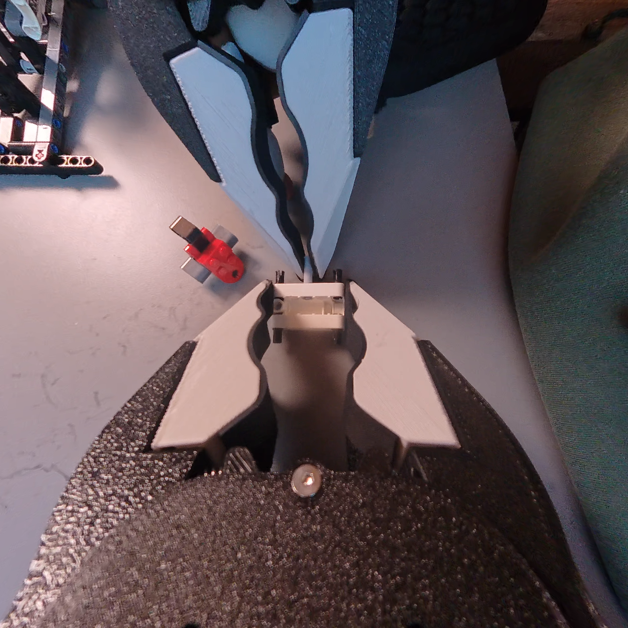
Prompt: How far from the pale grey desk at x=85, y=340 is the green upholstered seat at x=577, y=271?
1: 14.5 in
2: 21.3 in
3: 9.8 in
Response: 3

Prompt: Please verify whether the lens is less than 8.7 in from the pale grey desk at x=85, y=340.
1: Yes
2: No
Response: 1

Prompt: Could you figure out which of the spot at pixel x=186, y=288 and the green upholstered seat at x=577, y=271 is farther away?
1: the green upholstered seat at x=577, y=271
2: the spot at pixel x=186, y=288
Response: 2

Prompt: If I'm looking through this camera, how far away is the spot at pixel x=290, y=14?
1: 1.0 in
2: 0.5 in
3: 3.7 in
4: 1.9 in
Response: 3

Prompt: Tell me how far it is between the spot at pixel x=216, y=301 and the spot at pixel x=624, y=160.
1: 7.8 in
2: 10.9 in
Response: 1

